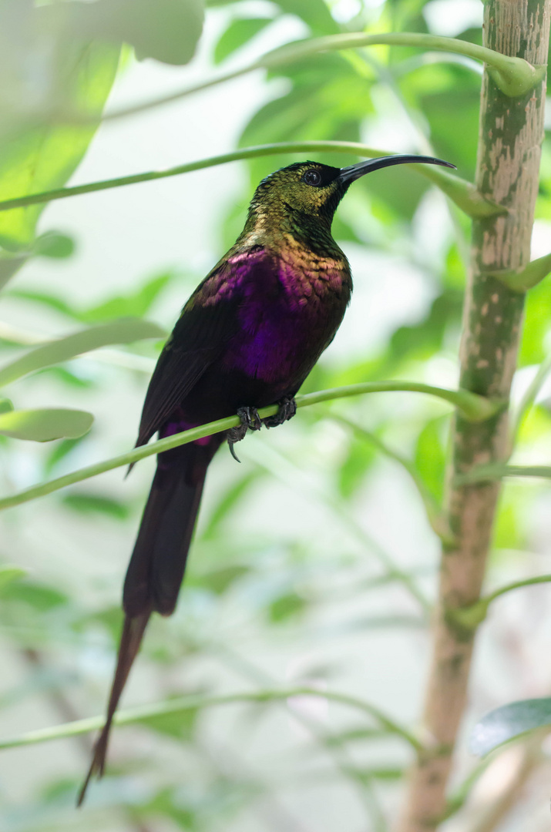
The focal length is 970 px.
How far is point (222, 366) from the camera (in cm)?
30.1
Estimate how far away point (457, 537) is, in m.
0.327
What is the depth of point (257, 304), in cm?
28.9
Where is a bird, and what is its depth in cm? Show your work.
Position in the image: (232, 374)
Endpoints: (77, 803), (322, 164)
Apparent size = sqrt((322 - 77)^2 + (803 - 164)^2) = 684 px
True size ≈ 21.0 cm
Distance = focal length * true size / apparent size = 970 * 21.0 / 684 = 29.8 cm
